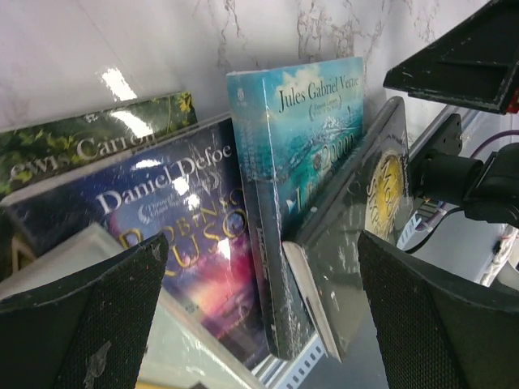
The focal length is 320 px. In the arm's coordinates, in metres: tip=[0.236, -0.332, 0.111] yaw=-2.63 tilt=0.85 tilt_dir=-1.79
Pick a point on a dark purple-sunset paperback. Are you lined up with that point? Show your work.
Dark purple-sunset paperback: pixel (190, 235)
Where the gripper would land if it went straight down: (198, 202)
Error right in the picture ≈ -0.006 m
Error up in the picture ≈ -0.022 m
Picture right, in the arm's axes = (cos(yaw), sin(yaw)) = (cos(-2.63), sin(-2.63)) = (-0.872, -0.490)
Picture up, in the arm's axes = (-sin(yaw), cos(yaw)) = (0.490, -0.872)
Move = error right × picture right + error up × picture up = -0.006 × (-0.872, -0.490) + (-0.022) × (0.490, -0.872) = (-0.006, 0.022) m
New position = tip + move = (0.236, -0.332) + (-0.006, 0.022) = (0.230, -0.310) m
Distance to move = √((-0.006)² + 0.022²) = 0.023 m
Lined up (within 0.02 m)? 0.023 ≥ 0.02, so no
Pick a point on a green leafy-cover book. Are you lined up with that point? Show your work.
Green leafy-cover book: pixel (98, 142)
Where the gripper would land if it went straight down: (198, 202)
Error right in the picture ≈ -0.049 m
Error up in the picture ≈ 0.039 m
Picture right, in the arm's axes = (cos(yaw), sin(yaw)) = (cos(-2.63), sin(-2.63)) = (-0.872, -0.490)
Picture up, in the arm's axes = (-sin(yaw), cos(yaw)) = (0.490, -0.872)
Move = error right × picture right + error up × picture up = -0.049 × (-0.872, -0.490) + 0.039 × (0.490, -0.872) = (0.062, -0.010) m
New position = tip + move = (0.236, -0.332) + (0.062, -0.010) = (0.298, -0.342) m
Distance to move = √(0.062² + (-0.010)²) = 0.063 m
Lined up (within 0.02 m)? 0.063 ≥ 0.02, so no
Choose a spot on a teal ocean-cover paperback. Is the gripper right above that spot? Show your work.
Teal ocean-cover paperback: pixel (312, 162)
Where the gripper would land if it went straight down: (198, 202)
Error right in the picture ≈ 0.081 m
Error up in the picture ≈ 0.018 m
Picture right, in the arm's axes = (cos(yaw), sin(yaw)) = (cos(-2.63), sin(-2.63)) = (-0.872, -0.490)
Picture up, in the arm's axes = (-sin(yaw), cos(yaw)) = (0.490, -0.872)
Move = error right × picture right + error up × picture up = 0.081 × (-0.872, -0.490) + 0.018 × (0.490, -0.872) = (-0.062, -0.055) m
New position = tip + move = (0.236, -0.332) + (-0.062, -0.055) = (0.174, -0.387) m
Distance to move = √((-0.062)² + (-0.055)²) = 0.083 m
Lined up (within 0.02 m)? 0.083 ≥ 0.02, so no
